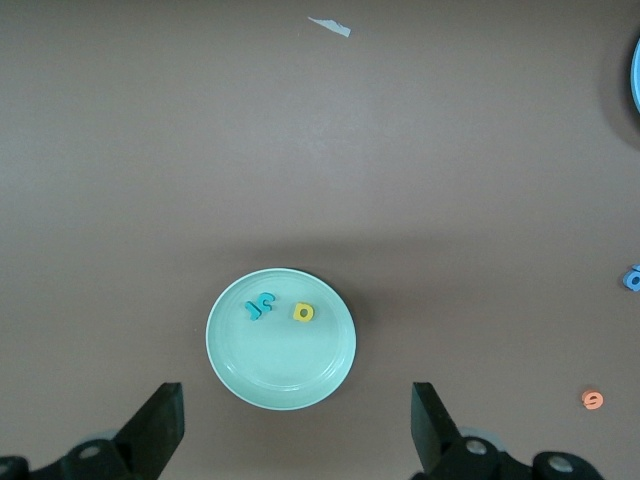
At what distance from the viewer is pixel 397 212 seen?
50.4 centimetres

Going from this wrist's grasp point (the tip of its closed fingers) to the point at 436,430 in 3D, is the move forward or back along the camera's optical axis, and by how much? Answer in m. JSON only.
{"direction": "back", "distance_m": 0.049}

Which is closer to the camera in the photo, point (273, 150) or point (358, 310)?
point (273, 150)

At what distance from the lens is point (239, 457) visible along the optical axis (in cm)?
56.5

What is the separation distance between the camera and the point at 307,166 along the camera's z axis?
1.630 ft

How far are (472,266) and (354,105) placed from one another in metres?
0.26

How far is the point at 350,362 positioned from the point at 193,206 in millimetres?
291

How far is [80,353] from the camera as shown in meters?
0.54

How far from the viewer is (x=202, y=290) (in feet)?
1.73

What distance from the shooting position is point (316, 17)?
0.47 metres

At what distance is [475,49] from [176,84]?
0.37 m

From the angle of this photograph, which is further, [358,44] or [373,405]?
[373,405]

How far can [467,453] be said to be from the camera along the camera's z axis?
0.10m

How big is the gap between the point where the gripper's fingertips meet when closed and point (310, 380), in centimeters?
38.9

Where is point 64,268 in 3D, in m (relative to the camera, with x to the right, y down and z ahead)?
(-0.353, 0.033, 0.524)

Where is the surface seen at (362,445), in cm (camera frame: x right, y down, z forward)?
(5.7, 29.1, 55.8)

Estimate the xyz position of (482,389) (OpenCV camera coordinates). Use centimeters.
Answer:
(22.3, 20.4, 54.0)

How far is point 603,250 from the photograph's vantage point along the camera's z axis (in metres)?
0.51

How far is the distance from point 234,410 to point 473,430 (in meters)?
0.34

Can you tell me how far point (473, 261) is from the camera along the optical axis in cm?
51.2

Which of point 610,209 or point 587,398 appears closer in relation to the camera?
point 610,209

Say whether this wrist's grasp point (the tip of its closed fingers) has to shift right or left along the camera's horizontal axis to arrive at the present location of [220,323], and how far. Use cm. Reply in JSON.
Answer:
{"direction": "left", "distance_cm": 12.7}

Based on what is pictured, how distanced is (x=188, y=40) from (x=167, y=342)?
1.303 feet

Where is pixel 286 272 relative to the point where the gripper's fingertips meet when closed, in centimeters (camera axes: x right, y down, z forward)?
(-3.7, -2.6, 33.9)

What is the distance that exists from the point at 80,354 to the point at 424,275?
0.49m
